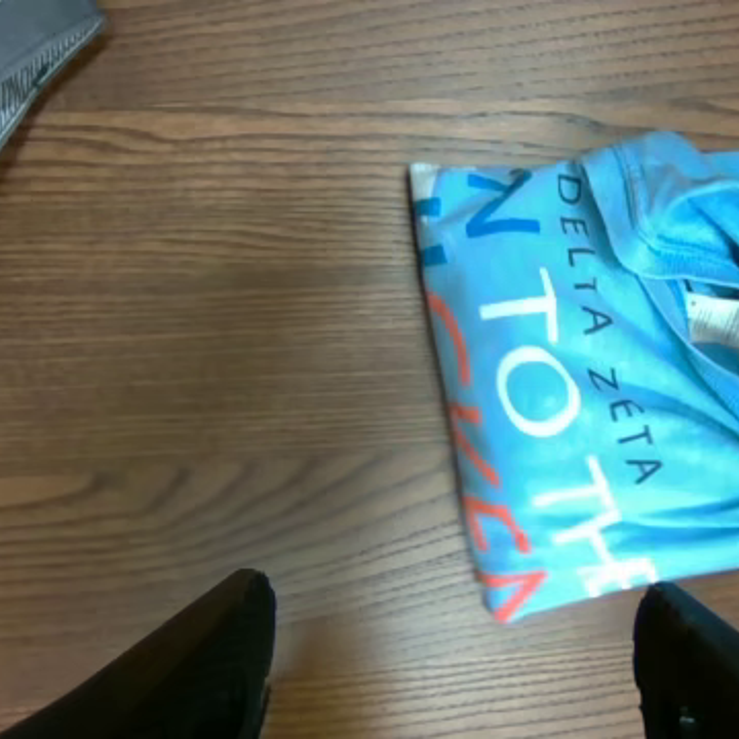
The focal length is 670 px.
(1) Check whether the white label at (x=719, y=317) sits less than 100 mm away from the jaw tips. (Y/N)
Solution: N
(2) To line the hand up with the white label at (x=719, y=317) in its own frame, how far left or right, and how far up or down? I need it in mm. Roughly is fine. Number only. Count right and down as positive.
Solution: 118, 39
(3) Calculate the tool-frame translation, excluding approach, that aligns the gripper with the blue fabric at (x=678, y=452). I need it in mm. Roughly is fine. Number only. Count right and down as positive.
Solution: 94, 86
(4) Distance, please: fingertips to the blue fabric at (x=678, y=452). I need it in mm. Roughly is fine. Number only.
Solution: 214
